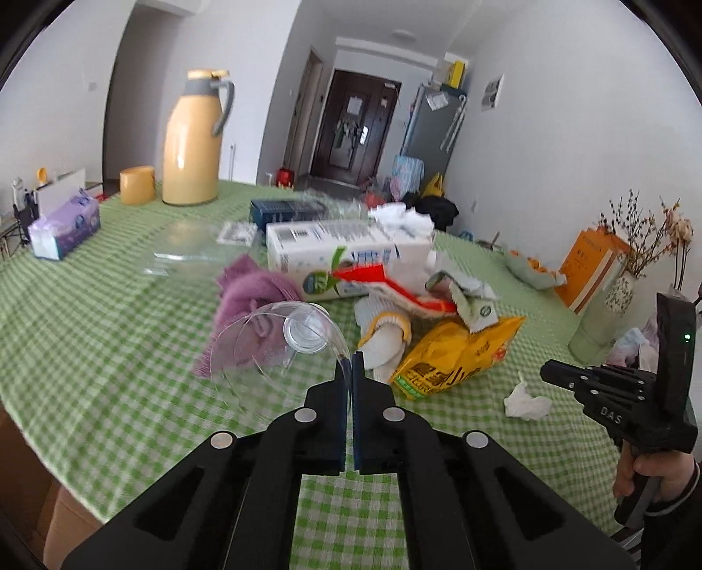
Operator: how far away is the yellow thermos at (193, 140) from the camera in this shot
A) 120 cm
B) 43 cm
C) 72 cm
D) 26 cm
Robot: B) 43 cm
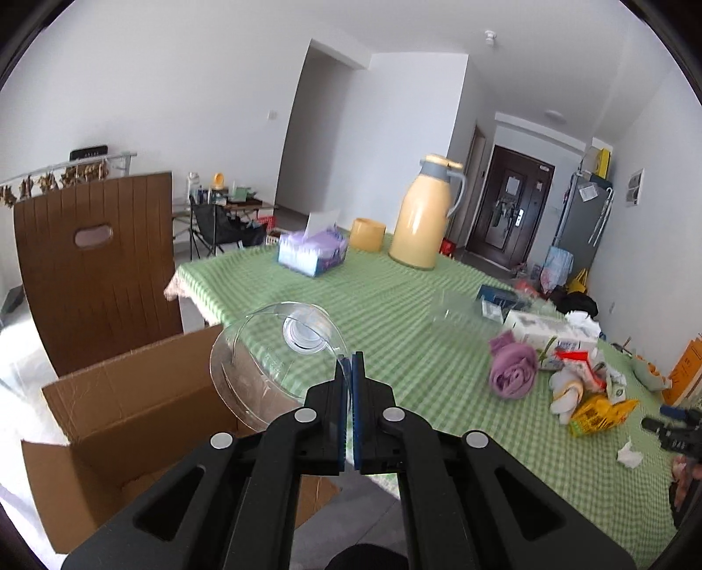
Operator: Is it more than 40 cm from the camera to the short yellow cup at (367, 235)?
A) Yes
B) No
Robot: A) Yes
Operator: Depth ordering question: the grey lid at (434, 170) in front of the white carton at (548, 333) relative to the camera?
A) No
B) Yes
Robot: A) No
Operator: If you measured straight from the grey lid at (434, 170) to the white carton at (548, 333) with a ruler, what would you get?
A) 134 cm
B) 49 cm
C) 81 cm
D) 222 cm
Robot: B) 49 cm
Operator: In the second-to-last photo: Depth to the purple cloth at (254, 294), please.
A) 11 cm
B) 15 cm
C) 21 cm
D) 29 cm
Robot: C) 21 cm
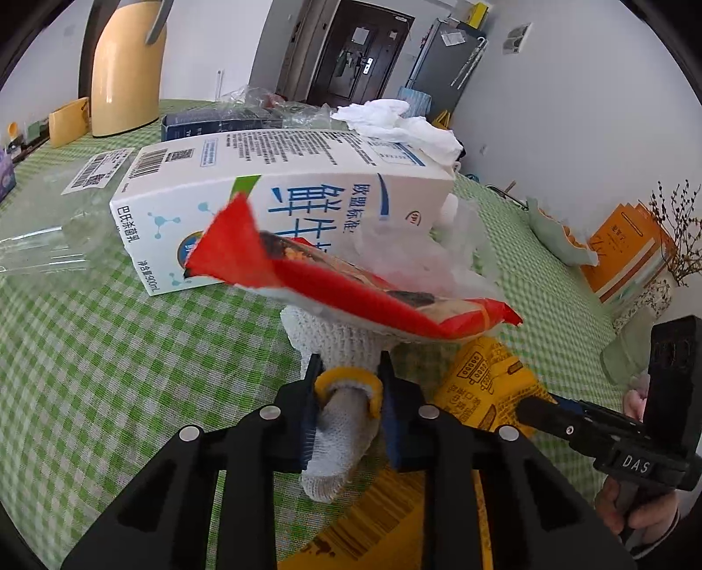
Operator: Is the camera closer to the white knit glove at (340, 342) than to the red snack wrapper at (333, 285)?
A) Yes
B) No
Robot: B) No
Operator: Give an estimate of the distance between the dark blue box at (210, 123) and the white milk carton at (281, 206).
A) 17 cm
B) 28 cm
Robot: A) 17 cm
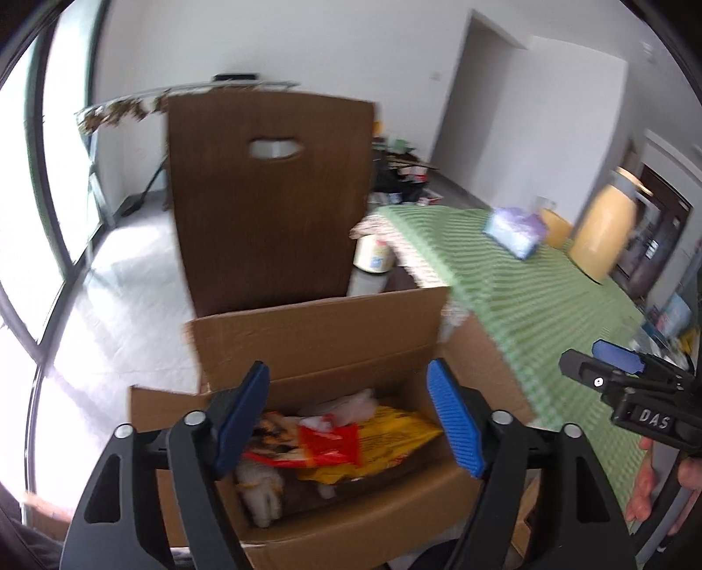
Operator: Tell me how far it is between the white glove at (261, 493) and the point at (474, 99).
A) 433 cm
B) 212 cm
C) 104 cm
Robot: A) 433 cm
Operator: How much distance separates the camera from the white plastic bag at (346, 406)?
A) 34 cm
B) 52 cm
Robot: A) 34 cm
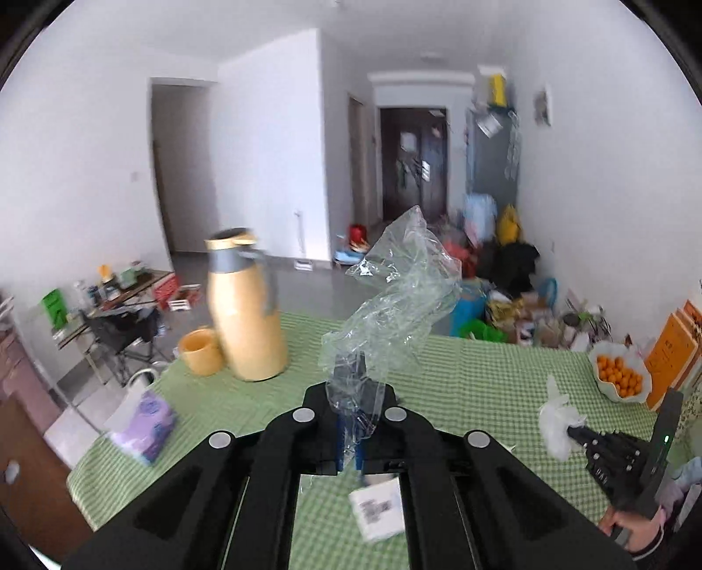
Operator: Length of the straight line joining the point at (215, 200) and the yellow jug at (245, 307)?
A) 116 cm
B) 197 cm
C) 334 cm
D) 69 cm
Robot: C) 334 cm
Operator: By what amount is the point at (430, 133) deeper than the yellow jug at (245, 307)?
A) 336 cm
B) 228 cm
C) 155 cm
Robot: A) 336 cm
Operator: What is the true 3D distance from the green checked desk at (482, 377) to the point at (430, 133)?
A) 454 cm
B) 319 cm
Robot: A) 454 cm
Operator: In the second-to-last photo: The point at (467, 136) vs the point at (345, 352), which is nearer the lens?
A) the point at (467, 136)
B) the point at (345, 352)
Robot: B) the point at (345, 352)
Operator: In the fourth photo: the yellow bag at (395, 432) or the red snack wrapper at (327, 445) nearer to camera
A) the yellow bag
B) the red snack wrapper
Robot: B) the red snack wrapper
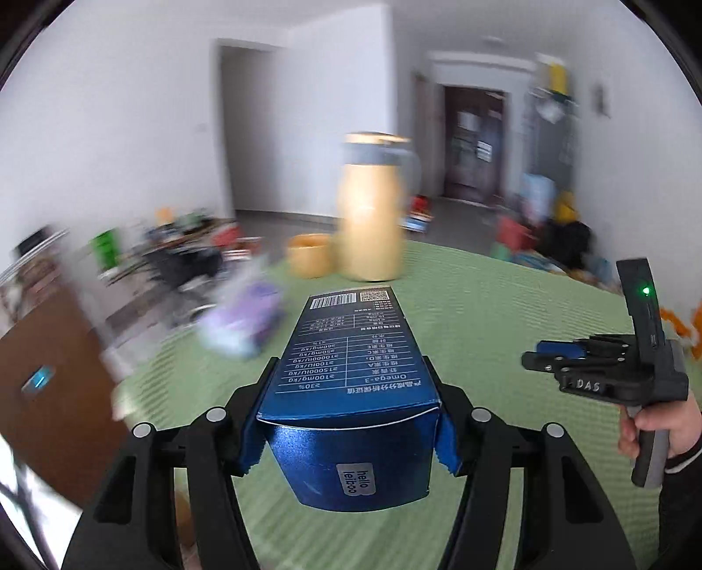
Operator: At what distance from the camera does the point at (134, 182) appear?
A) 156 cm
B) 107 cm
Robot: A) 156 cm
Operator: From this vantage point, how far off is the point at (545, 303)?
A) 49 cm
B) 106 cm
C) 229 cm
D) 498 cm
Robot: A) 49 cm
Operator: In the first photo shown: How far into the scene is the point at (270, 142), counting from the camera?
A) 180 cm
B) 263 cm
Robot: B) 263 cm
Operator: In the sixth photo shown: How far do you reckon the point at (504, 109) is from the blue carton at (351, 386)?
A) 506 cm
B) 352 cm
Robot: A) 506 cm
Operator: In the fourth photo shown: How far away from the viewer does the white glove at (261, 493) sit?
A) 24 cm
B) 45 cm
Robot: A) 24 cm
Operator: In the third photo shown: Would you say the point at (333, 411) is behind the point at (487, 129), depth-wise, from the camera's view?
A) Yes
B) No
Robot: B) No
